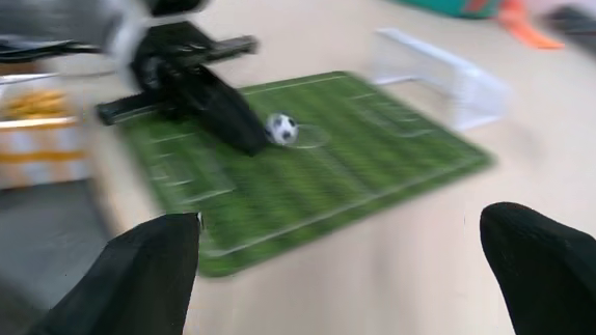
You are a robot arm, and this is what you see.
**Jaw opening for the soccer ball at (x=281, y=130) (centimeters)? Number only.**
2.3

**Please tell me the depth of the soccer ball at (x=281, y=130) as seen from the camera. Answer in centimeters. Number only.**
28.1

